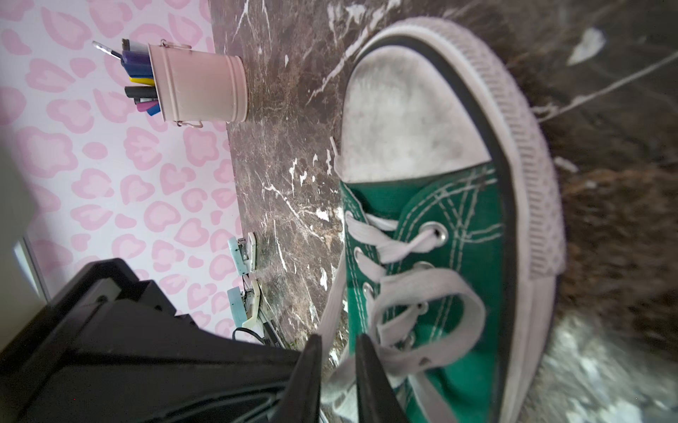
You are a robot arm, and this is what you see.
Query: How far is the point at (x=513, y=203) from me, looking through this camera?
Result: The point at (x=513, y=203) sits about 7 centimeters away.
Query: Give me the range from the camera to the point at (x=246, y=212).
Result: Around 52 centimeters.
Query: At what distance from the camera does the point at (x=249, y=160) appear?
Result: Roughly 43 centimeters.
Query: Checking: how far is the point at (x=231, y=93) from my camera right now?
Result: It's 36 centimeters away.
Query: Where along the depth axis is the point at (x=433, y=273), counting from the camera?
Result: Maybe 9 centimeters.
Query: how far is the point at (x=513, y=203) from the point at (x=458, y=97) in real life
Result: 4 centimeters or so.
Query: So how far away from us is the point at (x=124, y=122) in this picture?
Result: Maybe 51 centimeters.
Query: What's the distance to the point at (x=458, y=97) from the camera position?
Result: Estimated at 7 centimeters.
